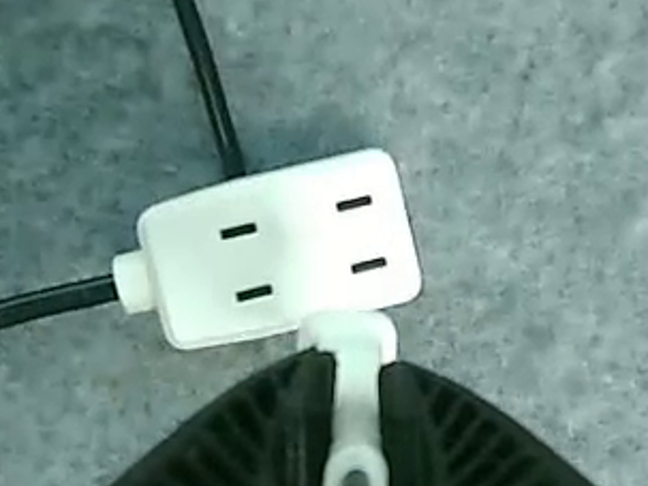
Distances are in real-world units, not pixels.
Q: Judging from the image, how far is point (170, 238) from point (251, 317)? Tell me briefly.
A: approx 0.021 m
Q: Tell me the distance from the viewpoint to point (251, 317). Tell me briefly.
A: 0.180 m.
Q: Need depth of point (170, 238) from the camera. Tell me briefly.
A: It's about 0.180 m away.
Q: Could you work out the distance between point (31, 123) and point (371, 232)? Tell me briefly.
A: Approximately 0.077 m.
Q: Could you estimate how far point (371, 232) is from the camera? Tell me briefly.
A: Roughly 0.176 m from the viewpoint.
